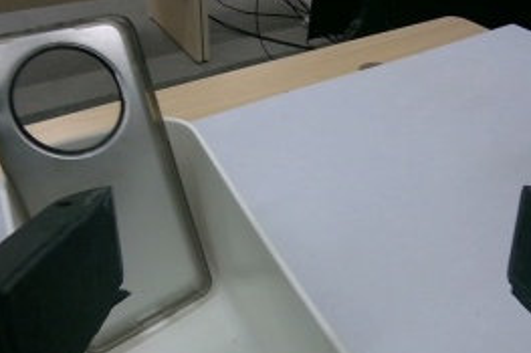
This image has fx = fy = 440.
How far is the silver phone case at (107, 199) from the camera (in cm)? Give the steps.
Real size ≈ 16.6 cm
Endpoints: (39, 28), (155, 321)
Size in the image = √((155 − 39)² + (321 − 28)²) = 315 px
Depth = focal length × real size / size in the image = 440 × 16.6 / 315 = 23.2 cm
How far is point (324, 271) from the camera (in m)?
0.292
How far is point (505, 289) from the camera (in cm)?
29.1
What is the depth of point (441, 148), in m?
0.402
